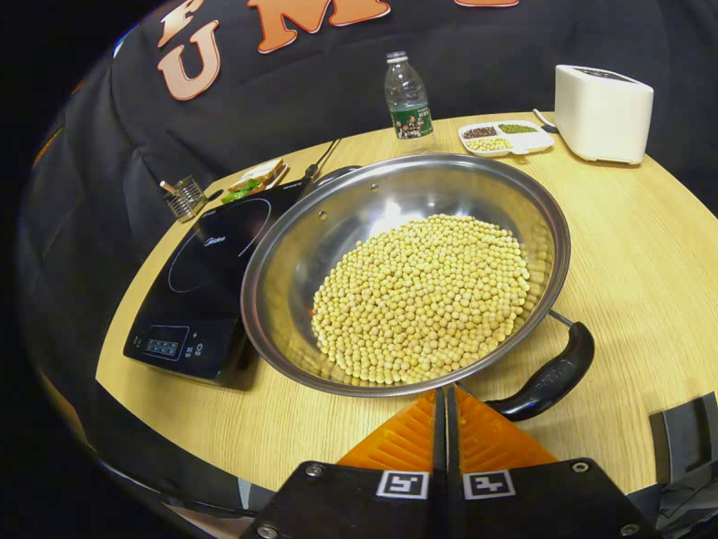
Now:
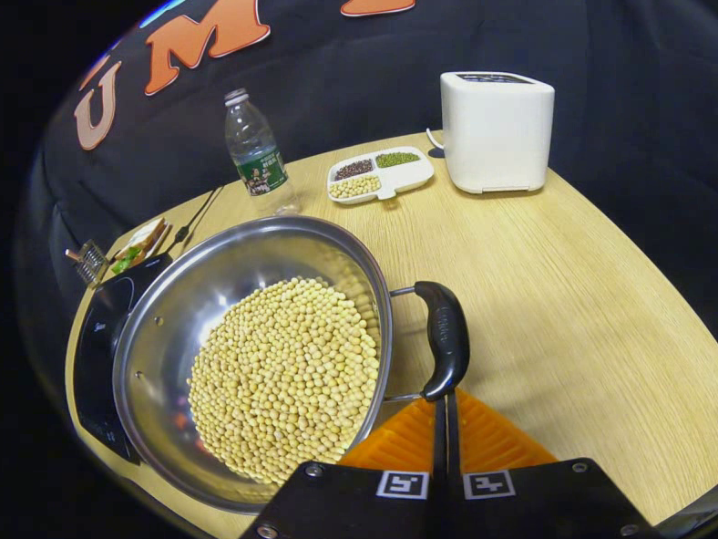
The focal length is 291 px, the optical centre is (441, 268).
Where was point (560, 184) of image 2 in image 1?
[653, 164]
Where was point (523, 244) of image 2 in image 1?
[628, 200]
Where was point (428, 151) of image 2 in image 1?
[541, 126]
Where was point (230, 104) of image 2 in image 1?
[391, 62]
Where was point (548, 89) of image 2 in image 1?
[649, 89]
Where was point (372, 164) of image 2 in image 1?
[496, 130]
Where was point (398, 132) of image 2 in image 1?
[509, 110]
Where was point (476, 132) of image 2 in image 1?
[592, 114]
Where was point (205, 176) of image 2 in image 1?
[320, 130]
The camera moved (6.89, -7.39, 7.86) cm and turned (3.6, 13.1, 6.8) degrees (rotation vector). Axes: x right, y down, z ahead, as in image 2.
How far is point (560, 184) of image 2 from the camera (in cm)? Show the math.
Match in image 1: (653, 164)
Lens distortion: too large to triangulate
Estimated depth ≈ 35.7 cm
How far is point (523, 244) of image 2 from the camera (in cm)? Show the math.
Match in image 1: (628, 200)
Lens distortion: too large to triangulate
Estimated depth ≈ 27.8 cm
